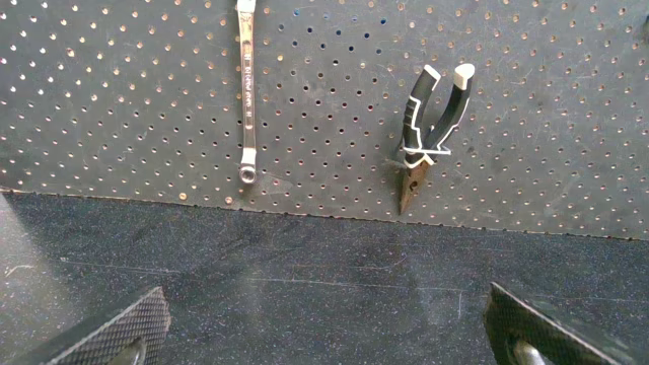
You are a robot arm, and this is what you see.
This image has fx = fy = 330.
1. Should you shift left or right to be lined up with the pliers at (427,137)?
right
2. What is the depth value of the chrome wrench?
approx. 34.5 cm
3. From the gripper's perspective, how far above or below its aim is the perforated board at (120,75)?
up: 2.7 cm
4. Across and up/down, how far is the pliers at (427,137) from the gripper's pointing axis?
right: 9.2 cm, then down: 3.0 cm
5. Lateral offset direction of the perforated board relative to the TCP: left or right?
left
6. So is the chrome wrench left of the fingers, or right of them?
left
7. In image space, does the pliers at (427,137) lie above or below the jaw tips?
above
